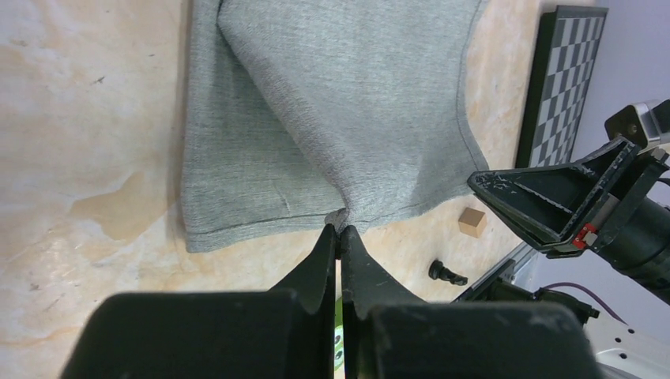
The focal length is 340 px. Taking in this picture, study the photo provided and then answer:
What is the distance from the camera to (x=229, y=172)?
0.610 ft

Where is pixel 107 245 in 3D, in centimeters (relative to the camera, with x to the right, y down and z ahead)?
(-10.7, 2.6, 15.5)

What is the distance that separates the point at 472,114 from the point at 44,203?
0.375 meters

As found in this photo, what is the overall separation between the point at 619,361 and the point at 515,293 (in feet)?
0.496

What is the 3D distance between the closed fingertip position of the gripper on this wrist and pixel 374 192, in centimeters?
2.6

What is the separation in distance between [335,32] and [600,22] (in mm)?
664

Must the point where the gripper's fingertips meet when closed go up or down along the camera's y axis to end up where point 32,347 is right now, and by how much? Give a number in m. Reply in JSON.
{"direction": "down", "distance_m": 0.049}

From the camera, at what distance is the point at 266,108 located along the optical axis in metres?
0.193

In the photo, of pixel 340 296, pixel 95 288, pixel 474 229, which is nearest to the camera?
pixel 340 296

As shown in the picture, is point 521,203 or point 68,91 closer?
point 68,91

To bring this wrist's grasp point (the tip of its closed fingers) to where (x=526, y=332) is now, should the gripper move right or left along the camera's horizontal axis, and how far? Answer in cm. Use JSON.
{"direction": "right", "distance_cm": 1.7}

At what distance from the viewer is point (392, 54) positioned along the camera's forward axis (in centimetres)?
25.6

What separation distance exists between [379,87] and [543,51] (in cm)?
34.2

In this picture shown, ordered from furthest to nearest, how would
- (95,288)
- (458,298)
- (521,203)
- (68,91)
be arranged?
(458,298)
(521,203)
(95,288)
(68,91)

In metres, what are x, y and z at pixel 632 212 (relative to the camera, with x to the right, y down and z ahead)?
(0.210, 0.016, 0.242)

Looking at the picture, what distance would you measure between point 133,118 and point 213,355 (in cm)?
15.1

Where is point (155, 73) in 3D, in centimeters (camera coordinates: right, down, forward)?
(-8.2, -5.1, 15.0)

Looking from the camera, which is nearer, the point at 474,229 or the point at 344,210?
the point at 344,210

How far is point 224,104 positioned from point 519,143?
48.2cm

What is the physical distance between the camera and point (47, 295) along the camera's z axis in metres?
0.144

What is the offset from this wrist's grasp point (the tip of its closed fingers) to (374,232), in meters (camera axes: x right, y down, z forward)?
(0.031, 0.019, 0.158)

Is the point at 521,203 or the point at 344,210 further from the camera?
the point at 521,203

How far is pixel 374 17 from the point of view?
0.233 metres

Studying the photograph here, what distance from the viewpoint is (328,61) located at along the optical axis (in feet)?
0.699

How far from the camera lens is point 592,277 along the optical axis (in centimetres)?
77.0

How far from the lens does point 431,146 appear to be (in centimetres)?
30.9

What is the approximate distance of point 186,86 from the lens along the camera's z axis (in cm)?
16.1
